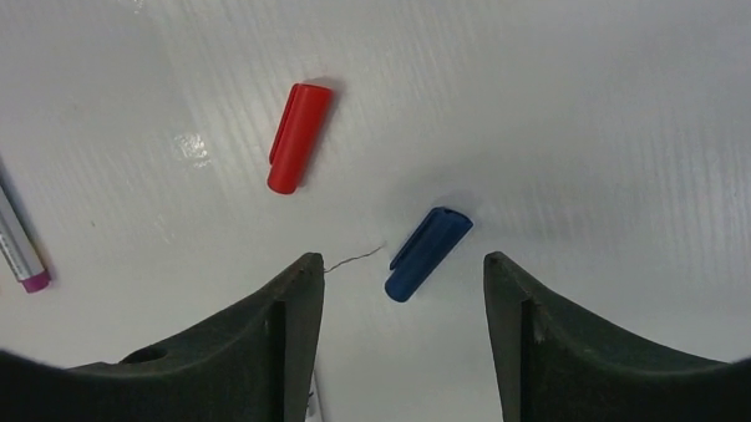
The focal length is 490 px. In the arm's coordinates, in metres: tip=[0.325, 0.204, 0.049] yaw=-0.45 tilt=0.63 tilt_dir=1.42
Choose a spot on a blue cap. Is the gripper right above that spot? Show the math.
Blue cap: pixel (443, 227)
Where the gripper would land: (419, 234)
Offset right in the image ≈ 0.009 m
Offset up in the image ≈ 0.003 m
Image right, in the arm's axes = (cos(yaw), sin(yaw)) = (cos(-0.45), sin(-0.45)) = (0.900, -0.435)
Image up, in the arm's axes = (-sin(yaw), cos(yaw)) = (0.435, 0.900)
Move = offset right × image right + offset up × image up = 0.009 × (0.900, -0.435) + 0.003 × (0.435, 0.900) = (0.009, -0.001) m
New position = tip + move = (0.325, 0.204) + (0.009, -0.001) = (0.334, 0.203) m
Distance to move = √(0.009² + (-0.001)²) = 0.009 m
Lined up (within 0.02 m)? 0.009 < 0.02, so yes
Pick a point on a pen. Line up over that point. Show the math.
Pen: pixel (18, 249)
Where the gripper would land: (419, 234)
Offset right in the image ≈ -0.176 m
Offset up in the image ≈ -0.017 m
Image right, in the arm's axes = (cos(yaw), sin(yaw)) = (cos(-0.45), sin(-0.45)) = (0.900, -0.435)
Image up, in the arm's axes = (-sin(yaw), cos(yaw)) = (0.435, 0.900)
Move = offset right × image right + offset up × image up = -0.176 × (0.900, -0.435) + (-0.017) × (0.435, 0.900) = (-0.166, 0.061) m
New position = tip + move = (0.325, 0.204) + (-0.166, 0.061) = (0.159, 0.265) m
Distance to move = √((-0.166)² + 0.061²) = 0.177 m
Lined up before the move (within 0.02 m)? 0.177 ≥ 0.02, so no
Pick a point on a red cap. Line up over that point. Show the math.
Red cap: pixel (303, 117)
Where the gripper would land: (419, 234)
Offset right in the image ≈ -0.040 m
Offset up in the image ≈ 0.041 m
Image right, in the arm's axes = (cos(yaw), sin(yaw)) = (cos(-0.45), sin(-0.45)) = (0.900, -0.435)
Image up, in the arm's axes = (-sin(yaw), cos(yaw)) = (0.435, 0.900)
Move = offset right × image right + offset up × image up = -0.040 × (0.900, -0.435) + 0.041 × (0.435, 0.900) = (-0.018, 0.054) m
New position = tip + move = (0.325, 0.204) + (-0.018, 0.054) = (0.307, 0.258) m
Distance to move = √((-0.018)² + 0.054²) = 0.057 m
Lined up before the move (within 0.02 m)? 0.057 ≥ 0.02, so no
